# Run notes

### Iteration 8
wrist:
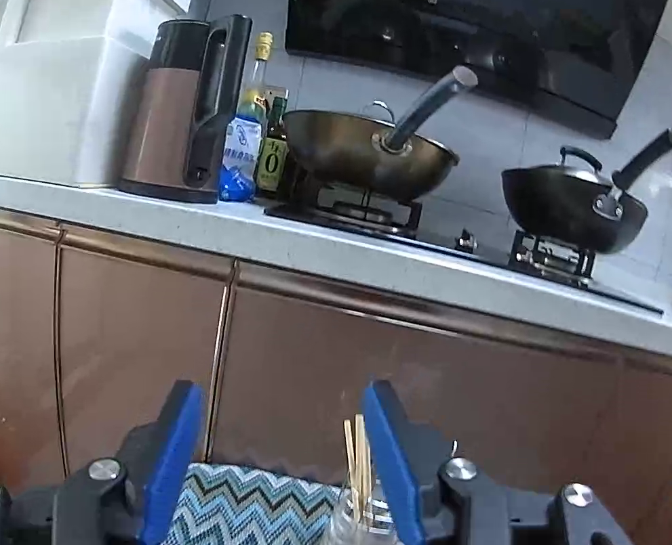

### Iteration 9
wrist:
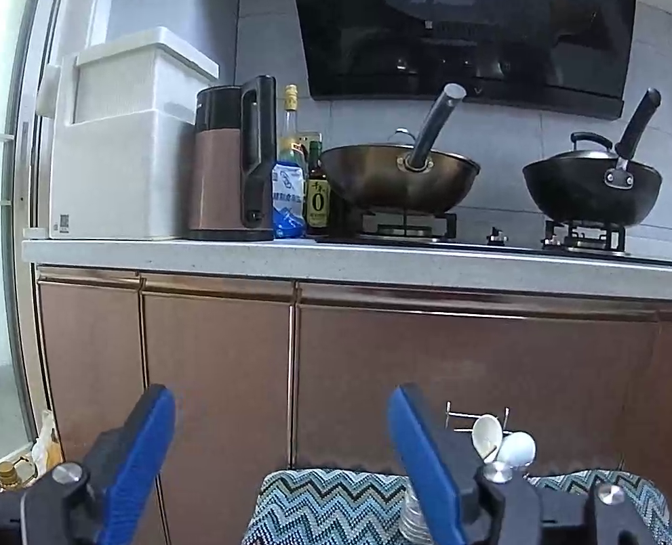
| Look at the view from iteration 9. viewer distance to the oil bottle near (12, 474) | 23.0 inches |
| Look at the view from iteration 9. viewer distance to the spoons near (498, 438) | 17.0 inches |
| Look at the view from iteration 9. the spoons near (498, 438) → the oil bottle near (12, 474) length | 34.8 inches |
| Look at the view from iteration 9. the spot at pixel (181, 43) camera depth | 24.7 inches |
